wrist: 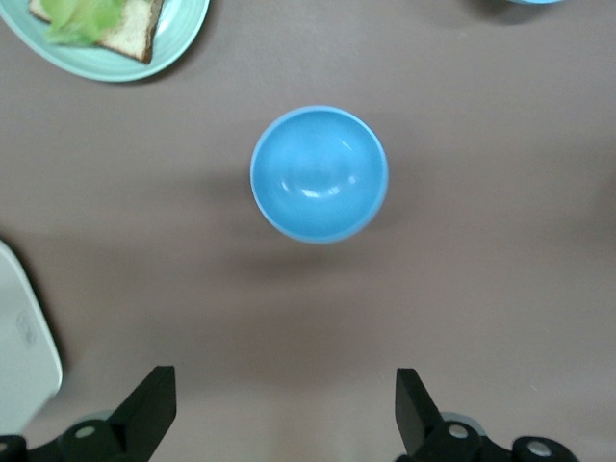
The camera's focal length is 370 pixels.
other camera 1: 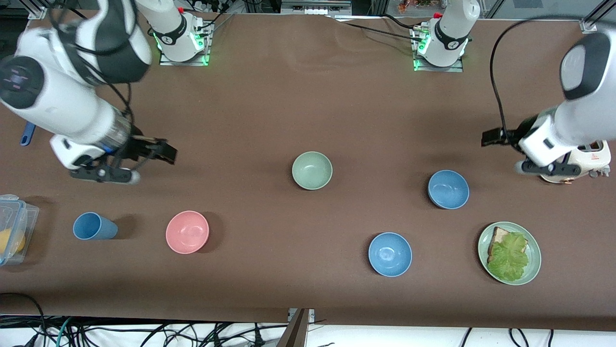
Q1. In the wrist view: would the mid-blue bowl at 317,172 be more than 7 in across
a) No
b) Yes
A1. a

